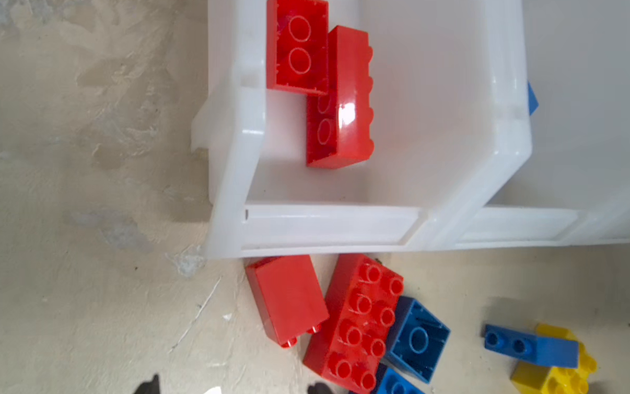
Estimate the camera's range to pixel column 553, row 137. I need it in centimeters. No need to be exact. 27 cm
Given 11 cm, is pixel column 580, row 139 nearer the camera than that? no
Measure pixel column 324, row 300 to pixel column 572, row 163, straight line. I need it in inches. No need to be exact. 7 in
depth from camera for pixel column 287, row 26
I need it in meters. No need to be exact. 0.19 m
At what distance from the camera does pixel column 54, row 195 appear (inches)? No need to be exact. 6 in
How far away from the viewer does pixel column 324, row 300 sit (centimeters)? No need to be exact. 21 cm
